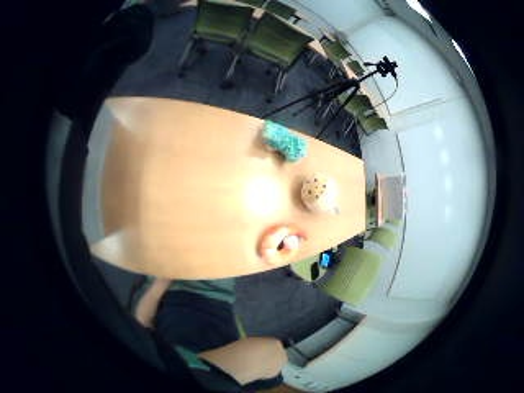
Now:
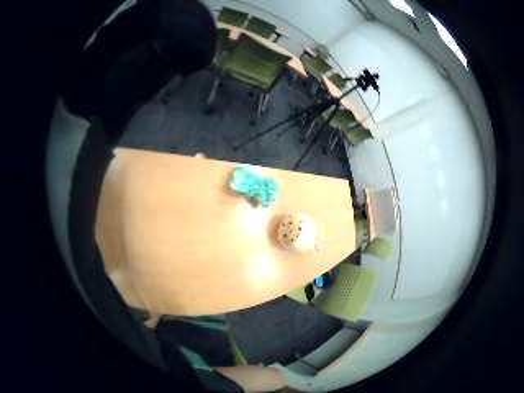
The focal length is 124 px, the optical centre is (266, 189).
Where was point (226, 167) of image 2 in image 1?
[256, 123]
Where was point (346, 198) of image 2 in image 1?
[360, 177]
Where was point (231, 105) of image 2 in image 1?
[248, 81]
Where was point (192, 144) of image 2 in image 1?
hidden
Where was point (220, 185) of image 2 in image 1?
[251, 136]
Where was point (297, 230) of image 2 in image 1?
[321, 187]
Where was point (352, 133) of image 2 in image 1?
[367, 121]
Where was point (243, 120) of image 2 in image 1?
[259, 97]
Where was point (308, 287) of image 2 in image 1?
[314, 265]
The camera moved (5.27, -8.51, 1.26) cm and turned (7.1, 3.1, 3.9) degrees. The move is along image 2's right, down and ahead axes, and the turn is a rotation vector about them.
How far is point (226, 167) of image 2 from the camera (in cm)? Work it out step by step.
Match in image 1: (256, 123)
Lens distortion: too large to triangulate
Depth ≈ 33.3 cm
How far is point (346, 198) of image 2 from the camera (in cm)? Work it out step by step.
Match in image 1: (360, 177)
Lens distortion: too large to triangulate
Depth ≈ 64.0 cm
